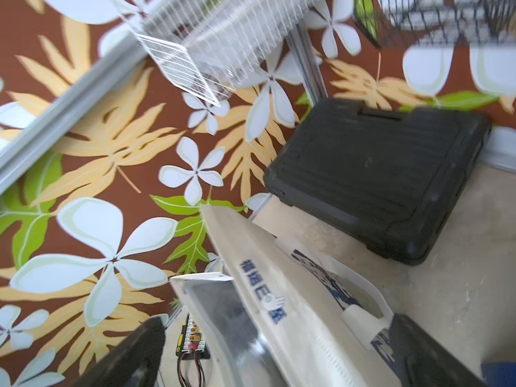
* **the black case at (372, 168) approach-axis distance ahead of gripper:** 34.9cm
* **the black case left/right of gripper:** right
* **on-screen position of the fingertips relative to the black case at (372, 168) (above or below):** below
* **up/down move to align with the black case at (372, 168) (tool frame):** down 6.1cm
